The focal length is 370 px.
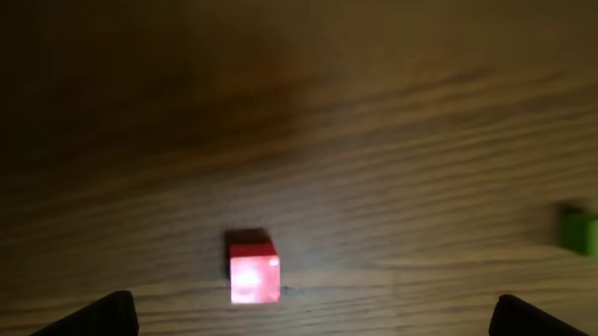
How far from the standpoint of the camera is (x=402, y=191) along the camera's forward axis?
240 millimetres

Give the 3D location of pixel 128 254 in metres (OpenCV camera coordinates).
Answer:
(-0.098, 0.050, 0.213)

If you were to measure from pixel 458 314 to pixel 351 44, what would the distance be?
19.4cm

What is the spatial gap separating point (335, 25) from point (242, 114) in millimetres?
79

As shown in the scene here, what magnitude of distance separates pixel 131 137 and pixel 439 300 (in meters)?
0.220

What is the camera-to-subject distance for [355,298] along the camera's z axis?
23.5 cm

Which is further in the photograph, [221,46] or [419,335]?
[419,335]

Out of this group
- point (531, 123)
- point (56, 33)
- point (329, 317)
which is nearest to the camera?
point (56, 33)

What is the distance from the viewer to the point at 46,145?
0.203 metres

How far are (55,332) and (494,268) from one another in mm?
261

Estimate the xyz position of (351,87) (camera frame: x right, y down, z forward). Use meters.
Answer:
(0.033, -0.050, 0.231)

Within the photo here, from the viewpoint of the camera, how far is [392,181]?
9.38 inches

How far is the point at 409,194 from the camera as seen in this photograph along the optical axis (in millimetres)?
241

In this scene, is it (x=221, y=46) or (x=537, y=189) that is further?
(x=537, y=189)

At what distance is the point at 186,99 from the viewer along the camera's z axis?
0.702 feet

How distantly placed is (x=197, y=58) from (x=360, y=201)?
0.130 m

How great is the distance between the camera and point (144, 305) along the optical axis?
215mm

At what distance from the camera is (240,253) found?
0.204 m

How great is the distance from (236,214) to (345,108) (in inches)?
3.68

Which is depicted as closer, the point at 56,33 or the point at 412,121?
the point at 56,33

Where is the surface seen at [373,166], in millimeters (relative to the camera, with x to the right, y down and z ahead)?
(48, -1, 236)

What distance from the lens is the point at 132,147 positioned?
0.210m

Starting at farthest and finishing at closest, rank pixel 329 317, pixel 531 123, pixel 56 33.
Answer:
pixel 531 123 → pixel 329 317 → pixel 56 33
